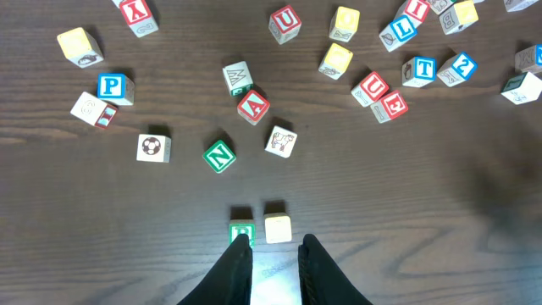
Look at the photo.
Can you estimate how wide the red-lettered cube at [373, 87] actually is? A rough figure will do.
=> 0.04 meters
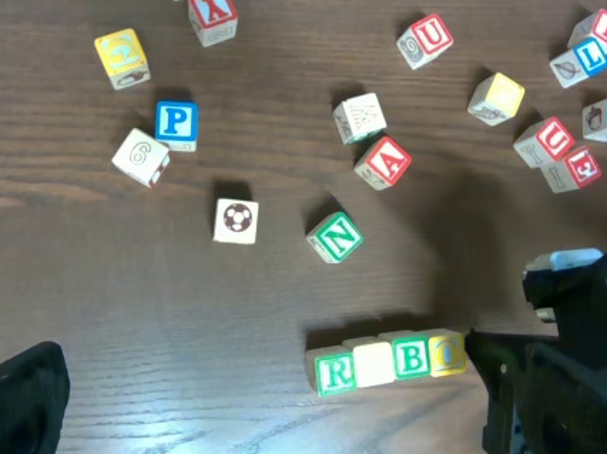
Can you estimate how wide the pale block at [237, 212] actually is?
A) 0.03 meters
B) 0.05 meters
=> A)
